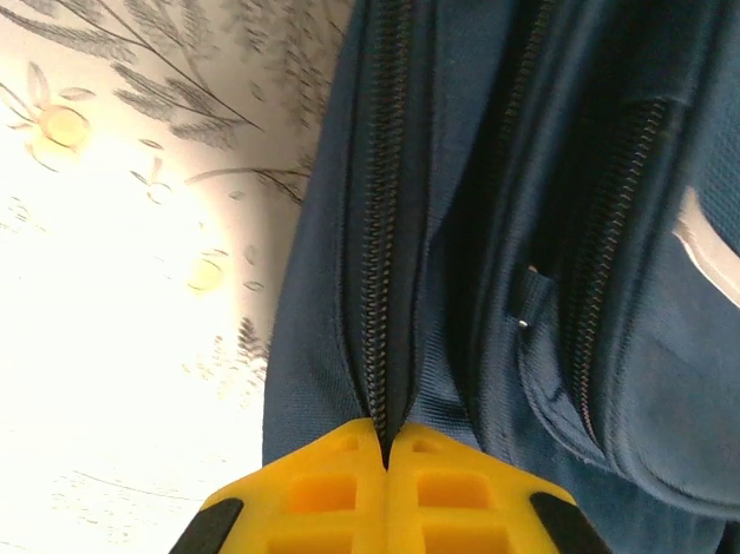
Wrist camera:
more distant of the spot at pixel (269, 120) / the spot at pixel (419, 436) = spot at pixel (269, 120)
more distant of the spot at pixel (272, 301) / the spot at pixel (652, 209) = spot at pixel (272, 301)
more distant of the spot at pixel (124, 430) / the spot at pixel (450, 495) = spot at pixel (124, 430)
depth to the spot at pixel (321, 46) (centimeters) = 15
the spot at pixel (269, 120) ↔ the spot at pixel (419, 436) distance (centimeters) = 11
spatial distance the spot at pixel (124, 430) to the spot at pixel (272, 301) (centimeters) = 7
